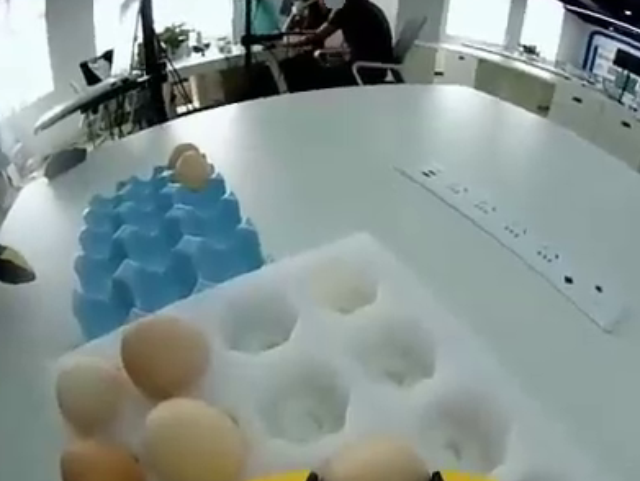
Please report the distance between the lens and the point at (493,352). Use millimeters. Just the number.
Answer:
188
Checking: how far is the point at (611,89) from my camera right now (millimeters)? Just the number.
Answer:
3535
Tell me the distance from the camera to the point at (639,252). Use millimeters. Just the number.
Answer:
277
I want to know how far the point at (226,313) is from the camera. Use millimeters. Just the number.
Answer:
180
From where the camera stands, is the point at (431,213) or the point at (578,64) closer?
Answer:
point at (431,213)
Give the depth of the point at (277,175) relative to the camera. Use millimeters. Just the number.
Answer:
389
